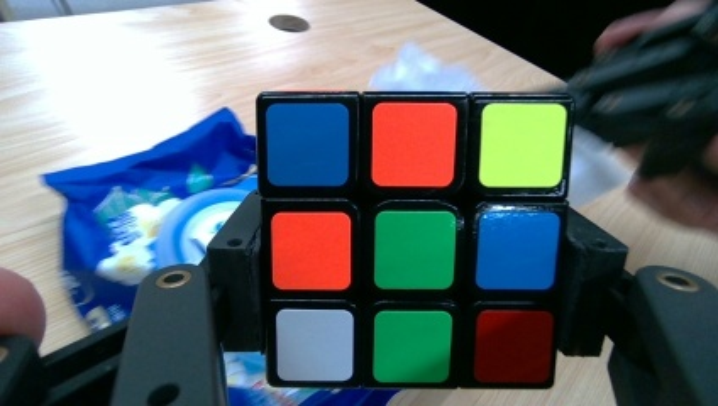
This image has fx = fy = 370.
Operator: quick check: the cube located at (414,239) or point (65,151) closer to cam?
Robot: cube located at (414,239)
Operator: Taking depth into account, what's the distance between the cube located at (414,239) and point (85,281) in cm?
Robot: 17.1
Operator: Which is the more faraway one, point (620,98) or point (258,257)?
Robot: point (620,98)
